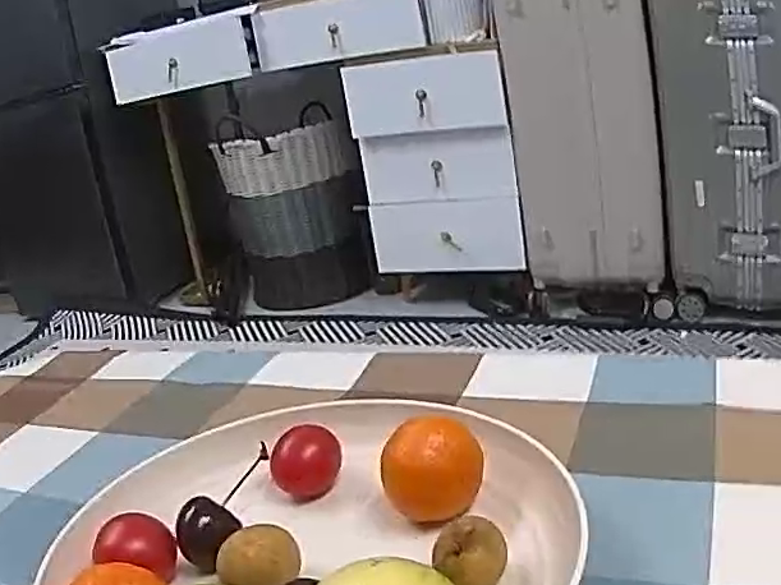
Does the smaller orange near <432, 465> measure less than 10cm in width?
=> Yes.
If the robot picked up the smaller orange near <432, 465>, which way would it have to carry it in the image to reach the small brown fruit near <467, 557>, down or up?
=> Down.
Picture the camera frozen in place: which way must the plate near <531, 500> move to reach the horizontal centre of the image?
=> Left.
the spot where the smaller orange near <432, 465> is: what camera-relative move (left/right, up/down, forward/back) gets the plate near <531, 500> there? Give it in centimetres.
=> Left by 4.4cm, up by 1.6cm and back by 0.4cm.
